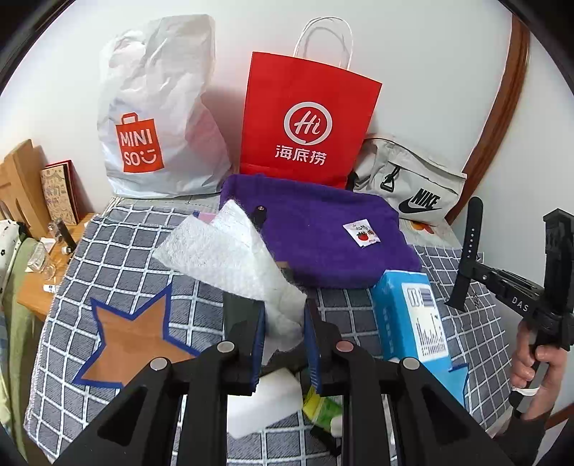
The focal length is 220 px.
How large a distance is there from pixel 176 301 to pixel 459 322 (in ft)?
1.576

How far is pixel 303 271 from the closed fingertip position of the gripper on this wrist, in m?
0.160

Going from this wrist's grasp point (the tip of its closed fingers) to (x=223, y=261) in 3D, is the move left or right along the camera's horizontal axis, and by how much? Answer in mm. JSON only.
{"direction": "left", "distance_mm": 29}

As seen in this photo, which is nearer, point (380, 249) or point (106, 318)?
point (106, 318)

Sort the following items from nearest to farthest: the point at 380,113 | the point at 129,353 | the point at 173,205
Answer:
1. the point at 129,353
2. the point at 173,205
3. the point at 380,113

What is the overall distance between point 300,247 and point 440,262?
34.8 cm

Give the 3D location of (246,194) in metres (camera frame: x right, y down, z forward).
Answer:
(-0.069, -0.102, 0.399)

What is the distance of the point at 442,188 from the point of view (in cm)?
43.8

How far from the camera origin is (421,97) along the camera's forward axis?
0.380 m

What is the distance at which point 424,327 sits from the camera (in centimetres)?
23.2

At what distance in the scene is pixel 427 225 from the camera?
0.511 m

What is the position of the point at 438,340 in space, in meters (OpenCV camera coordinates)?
(0.206, 0.122, 0.223)

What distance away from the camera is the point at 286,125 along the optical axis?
34.5 cm

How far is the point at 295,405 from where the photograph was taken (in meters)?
0.164

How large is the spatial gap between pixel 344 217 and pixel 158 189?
35.9 cm

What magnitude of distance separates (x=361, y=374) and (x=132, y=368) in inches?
10.01

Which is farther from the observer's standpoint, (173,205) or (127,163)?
(173,205)

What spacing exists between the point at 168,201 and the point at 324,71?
0.358 m

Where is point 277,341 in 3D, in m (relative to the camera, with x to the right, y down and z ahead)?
(-0.003, 0.048, 0.109)

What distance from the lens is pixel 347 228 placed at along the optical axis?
41.2cm

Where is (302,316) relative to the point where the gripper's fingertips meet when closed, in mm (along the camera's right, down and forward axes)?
(10, -1, -24)

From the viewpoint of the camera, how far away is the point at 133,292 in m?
0.245

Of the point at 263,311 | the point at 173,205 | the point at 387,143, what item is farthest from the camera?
the point at 387,143

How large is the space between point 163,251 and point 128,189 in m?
0.354

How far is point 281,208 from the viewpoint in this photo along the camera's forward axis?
0.407 m

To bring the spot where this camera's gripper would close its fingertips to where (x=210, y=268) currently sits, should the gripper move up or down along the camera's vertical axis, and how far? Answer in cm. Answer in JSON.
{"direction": "up", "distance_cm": 2.6}

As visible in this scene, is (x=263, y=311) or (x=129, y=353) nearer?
(x=263, y=311)
